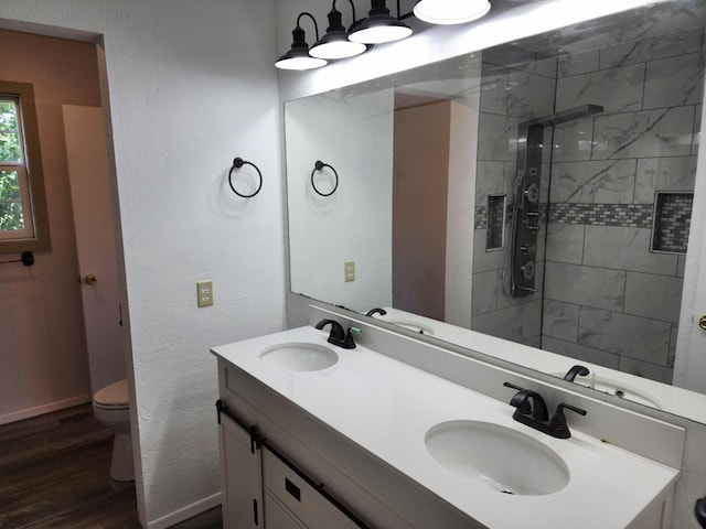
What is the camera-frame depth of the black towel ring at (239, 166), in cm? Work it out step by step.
Edge pixels: (241, 157), (241, 198)
Physical span across the view: about 18.9 cm
Span in pixels = 198 - 157 = 41 px
Focal length: about 470 px
Depth = focal length * physical span / span in pixels = 470 * 18.9 / 41 = 216.7 cm
